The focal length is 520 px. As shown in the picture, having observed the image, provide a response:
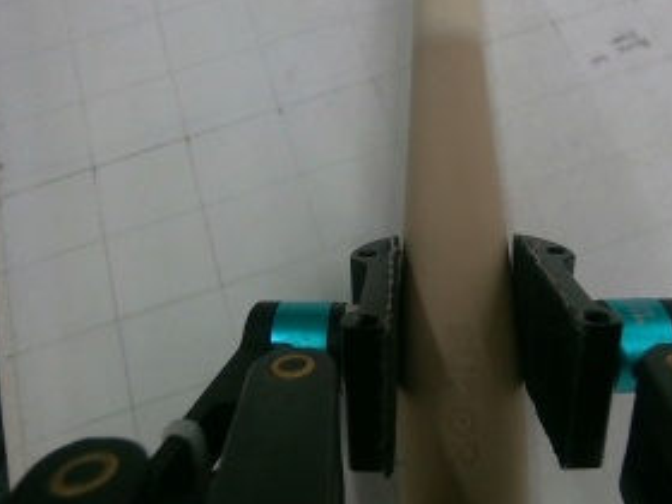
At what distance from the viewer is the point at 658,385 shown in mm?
58

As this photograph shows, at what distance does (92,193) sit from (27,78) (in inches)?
1.58

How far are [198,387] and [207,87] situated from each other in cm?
7.3

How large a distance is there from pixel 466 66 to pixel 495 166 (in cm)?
2.3

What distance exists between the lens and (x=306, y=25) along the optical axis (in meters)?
0.137

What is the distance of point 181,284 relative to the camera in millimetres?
120

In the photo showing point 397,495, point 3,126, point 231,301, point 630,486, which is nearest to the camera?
point 630,486

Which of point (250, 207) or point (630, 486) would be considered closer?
point (630, 486)

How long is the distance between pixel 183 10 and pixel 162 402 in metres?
0.100

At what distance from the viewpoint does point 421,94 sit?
0.345 feet

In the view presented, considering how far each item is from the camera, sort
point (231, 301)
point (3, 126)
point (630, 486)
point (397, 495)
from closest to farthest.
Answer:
1. point (630, 486)
2. point (397, 495)
3. point (231, 301)
4. point (3, 126)

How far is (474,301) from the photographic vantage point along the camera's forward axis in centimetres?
8.5

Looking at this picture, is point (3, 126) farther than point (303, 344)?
Yes

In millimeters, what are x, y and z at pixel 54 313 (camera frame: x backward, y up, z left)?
(-123, -14, 62)

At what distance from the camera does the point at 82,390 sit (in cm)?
11.6

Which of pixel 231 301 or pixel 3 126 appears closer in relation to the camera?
pixel 231 301

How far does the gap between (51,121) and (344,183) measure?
7.7 cm

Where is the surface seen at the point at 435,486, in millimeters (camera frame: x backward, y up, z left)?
(-76, -35, -15)

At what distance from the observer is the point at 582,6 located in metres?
0.126

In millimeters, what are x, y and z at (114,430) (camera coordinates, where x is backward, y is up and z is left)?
(-112, -37, 45)

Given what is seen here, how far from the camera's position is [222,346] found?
114 mm

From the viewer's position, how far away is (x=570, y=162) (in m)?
0.114

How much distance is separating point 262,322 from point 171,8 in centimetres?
10.4
